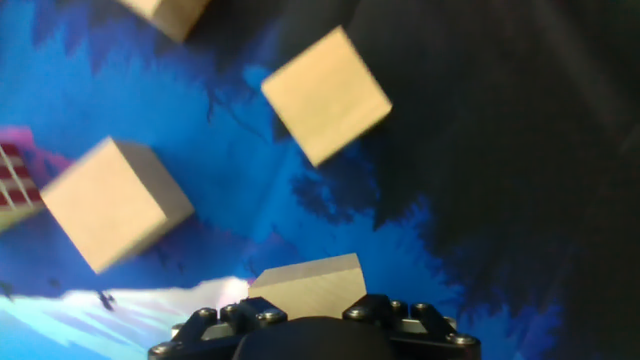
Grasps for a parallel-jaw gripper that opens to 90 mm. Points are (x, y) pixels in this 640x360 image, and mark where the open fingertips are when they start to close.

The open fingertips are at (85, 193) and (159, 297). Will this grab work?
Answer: No

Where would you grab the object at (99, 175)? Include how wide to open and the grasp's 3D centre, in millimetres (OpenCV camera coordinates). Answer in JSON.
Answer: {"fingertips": [[85, 152], [170, 248]], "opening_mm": 88, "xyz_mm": [-134, 17, 311]}

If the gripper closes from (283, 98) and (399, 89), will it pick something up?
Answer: No

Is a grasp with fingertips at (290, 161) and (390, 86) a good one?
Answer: Yes

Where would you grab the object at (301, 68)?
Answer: [[277, 139], [376, 69]]

